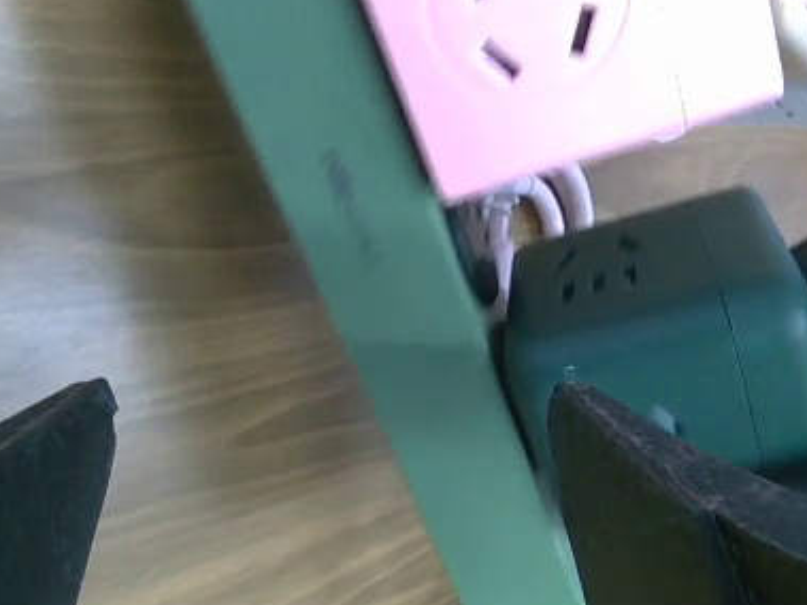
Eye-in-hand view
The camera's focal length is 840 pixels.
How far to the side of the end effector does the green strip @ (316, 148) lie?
Left by 0.3 cm

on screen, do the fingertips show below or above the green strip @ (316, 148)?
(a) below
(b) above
(a) below

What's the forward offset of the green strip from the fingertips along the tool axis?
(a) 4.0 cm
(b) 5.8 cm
(a) 4.0 cm

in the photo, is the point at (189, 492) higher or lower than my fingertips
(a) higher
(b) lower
(b) lower

